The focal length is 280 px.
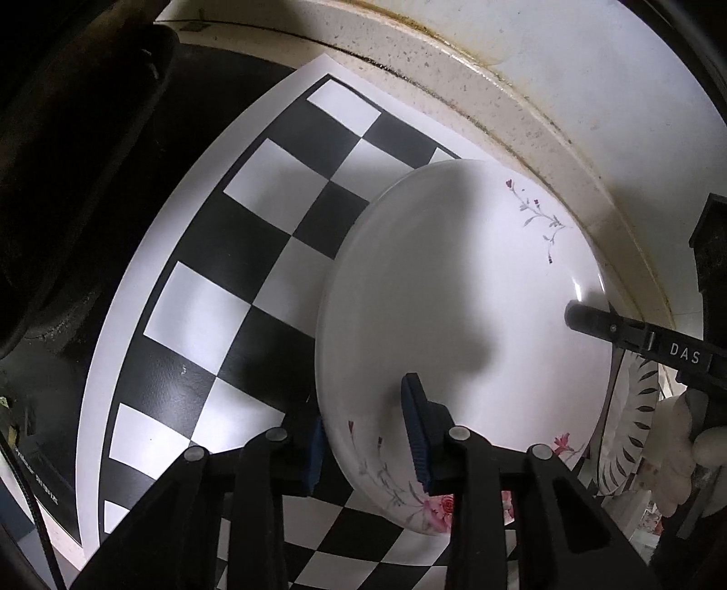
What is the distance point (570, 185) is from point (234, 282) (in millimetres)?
268

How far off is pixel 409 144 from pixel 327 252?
0.315 ft

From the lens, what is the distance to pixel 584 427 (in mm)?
132

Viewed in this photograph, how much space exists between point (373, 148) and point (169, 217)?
0.406 ft

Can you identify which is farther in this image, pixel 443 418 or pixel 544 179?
pixel 544 179

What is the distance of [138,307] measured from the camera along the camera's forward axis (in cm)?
10.2

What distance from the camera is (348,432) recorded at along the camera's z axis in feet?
0.324

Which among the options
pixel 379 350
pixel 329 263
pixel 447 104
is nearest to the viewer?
pixel 379 350

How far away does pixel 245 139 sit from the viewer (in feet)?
0.396

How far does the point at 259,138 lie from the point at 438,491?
17.7 centimetres

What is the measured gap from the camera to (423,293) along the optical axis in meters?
0.133

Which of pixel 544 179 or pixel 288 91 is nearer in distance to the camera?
pixel 288 91

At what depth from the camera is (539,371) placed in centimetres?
14.8

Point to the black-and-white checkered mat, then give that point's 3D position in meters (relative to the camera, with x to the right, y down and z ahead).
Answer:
[255,236], at (-0.056, -0.036, 0.130)

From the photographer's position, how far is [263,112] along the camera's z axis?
12.4 centimetres

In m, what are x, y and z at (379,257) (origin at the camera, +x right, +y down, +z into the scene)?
(0.006, -0.022, 0.119)

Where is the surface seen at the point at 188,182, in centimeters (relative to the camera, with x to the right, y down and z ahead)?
(-8.9, -6.3, 10.9)

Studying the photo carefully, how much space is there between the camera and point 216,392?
0.389 ft
